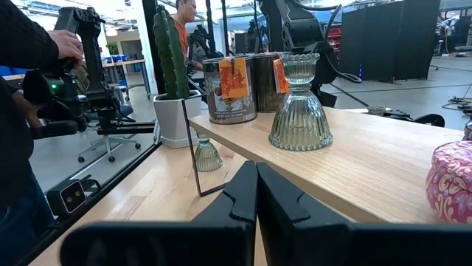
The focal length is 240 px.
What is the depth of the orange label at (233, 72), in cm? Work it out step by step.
Real size: about 4.8 cm
Edge pixels: (232, 59), (235, 96)
Size in the image = sqrt((235 - 232)^2 + (96 - 59)^2) = 37 px
Depth = focal length * real size / size in the image = 240 * 4.8 / 37 = 31.1 cm
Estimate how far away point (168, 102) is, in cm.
62.8
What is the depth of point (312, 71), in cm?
24.1
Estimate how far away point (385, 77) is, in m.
4.548
